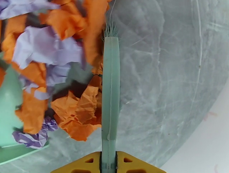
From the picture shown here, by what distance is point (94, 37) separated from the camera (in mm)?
150

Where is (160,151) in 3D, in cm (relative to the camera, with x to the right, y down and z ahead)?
(12.2, 17.1, 35.9)

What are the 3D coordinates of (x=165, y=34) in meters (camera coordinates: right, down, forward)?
(0.073, -0.074, 0.197)

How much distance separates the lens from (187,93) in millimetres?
286

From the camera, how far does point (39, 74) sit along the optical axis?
0.134 meters

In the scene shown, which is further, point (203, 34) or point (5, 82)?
point (203, 34)

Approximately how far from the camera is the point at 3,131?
0.162 m

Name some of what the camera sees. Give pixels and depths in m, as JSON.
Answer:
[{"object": "brush", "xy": [110, 91], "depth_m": 0.080}, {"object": "paper scraps", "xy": [42, 45], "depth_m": 0.121}]

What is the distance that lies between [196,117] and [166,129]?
123mm

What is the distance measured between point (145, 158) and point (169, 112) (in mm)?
144

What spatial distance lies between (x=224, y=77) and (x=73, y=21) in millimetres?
426

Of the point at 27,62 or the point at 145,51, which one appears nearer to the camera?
the point at 27,62

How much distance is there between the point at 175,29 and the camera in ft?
0.658

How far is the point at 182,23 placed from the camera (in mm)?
201

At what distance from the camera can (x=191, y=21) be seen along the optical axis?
0.679ft

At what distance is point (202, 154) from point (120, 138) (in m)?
0.347

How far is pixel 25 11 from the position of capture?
0.111m

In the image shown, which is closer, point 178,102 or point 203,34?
point 203,34
